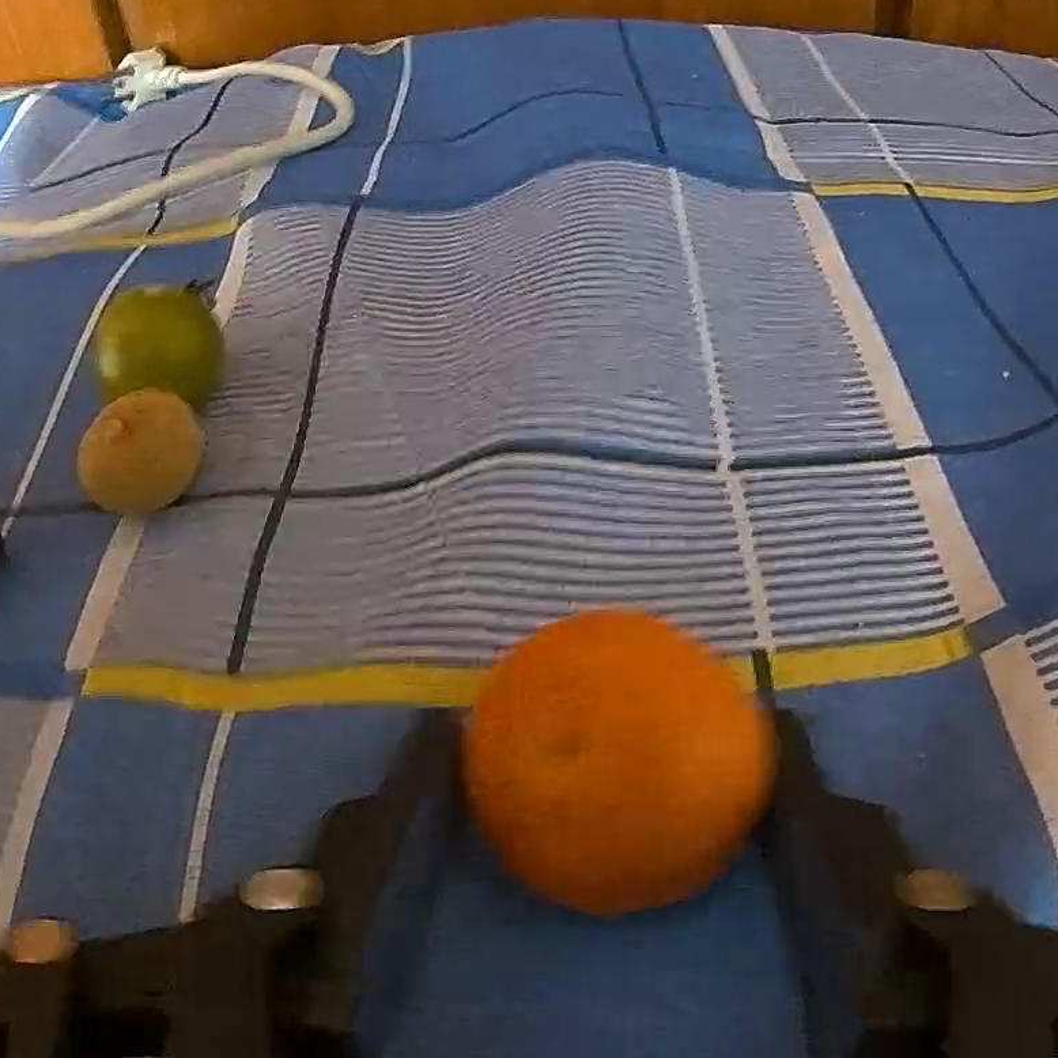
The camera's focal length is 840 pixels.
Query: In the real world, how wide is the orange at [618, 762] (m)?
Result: Approximately 0.039 meters.
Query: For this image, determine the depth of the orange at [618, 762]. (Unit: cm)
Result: It's roughly 9.2 centimeters from the lens.
